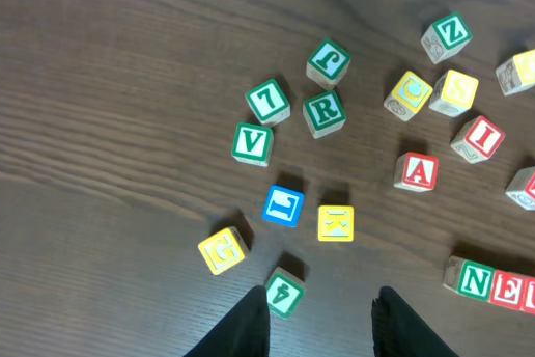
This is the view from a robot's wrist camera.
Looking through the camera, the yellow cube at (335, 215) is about 29.0 cm away.
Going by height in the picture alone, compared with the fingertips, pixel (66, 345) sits lower.
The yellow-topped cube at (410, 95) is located 25.2 cm from the end effector's fingertips.
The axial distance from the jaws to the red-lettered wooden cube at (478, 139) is 22.2 cm.
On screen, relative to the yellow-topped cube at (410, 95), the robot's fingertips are lower.
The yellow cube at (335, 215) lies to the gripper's right.
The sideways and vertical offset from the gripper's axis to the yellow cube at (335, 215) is 1.5 cm right and 7.8 cm down.
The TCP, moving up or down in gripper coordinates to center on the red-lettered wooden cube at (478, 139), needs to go 2.4 cm down.
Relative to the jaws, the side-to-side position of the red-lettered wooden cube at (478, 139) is 14.5 cm right.
